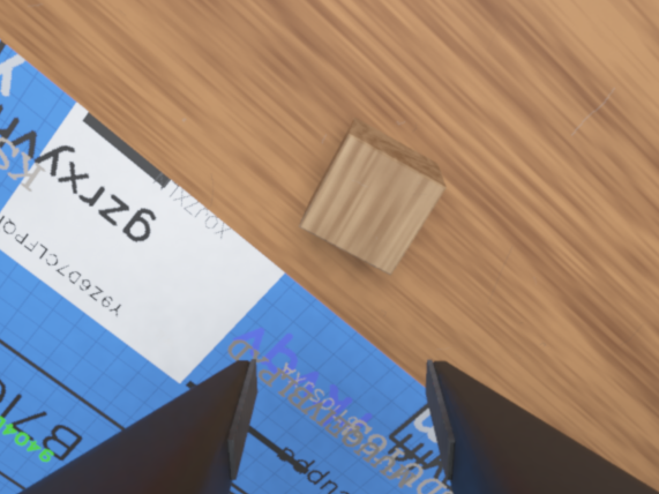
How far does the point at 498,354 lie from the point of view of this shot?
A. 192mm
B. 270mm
B
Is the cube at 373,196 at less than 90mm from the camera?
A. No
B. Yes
A
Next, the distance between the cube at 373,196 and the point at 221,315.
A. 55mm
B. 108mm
B
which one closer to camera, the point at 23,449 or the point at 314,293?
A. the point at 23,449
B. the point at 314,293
B
